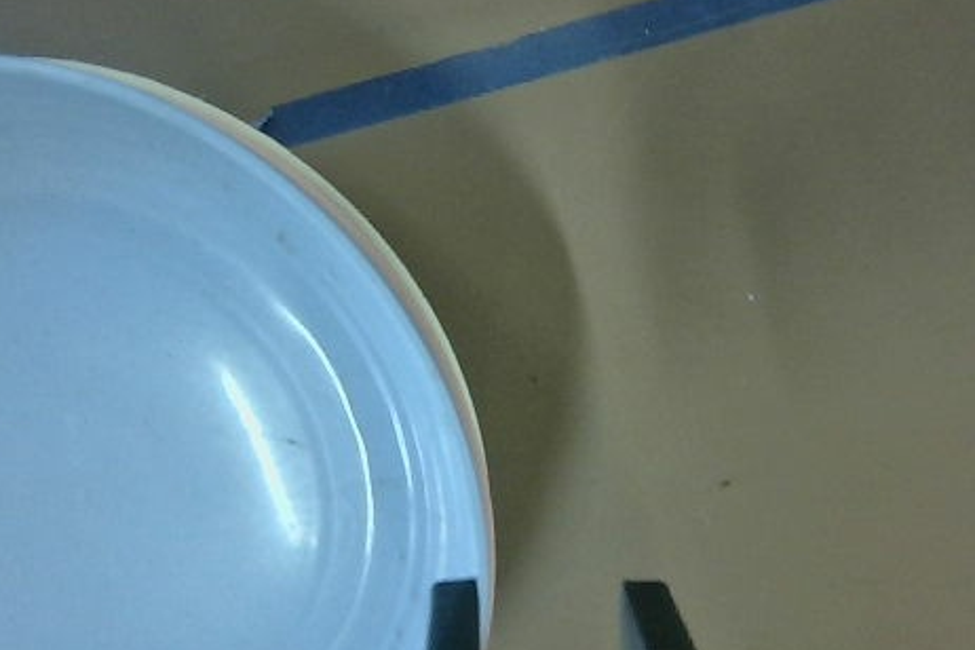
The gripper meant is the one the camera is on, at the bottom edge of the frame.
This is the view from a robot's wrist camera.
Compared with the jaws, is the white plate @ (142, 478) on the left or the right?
left
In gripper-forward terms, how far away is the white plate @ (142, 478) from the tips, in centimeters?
8.0 cm
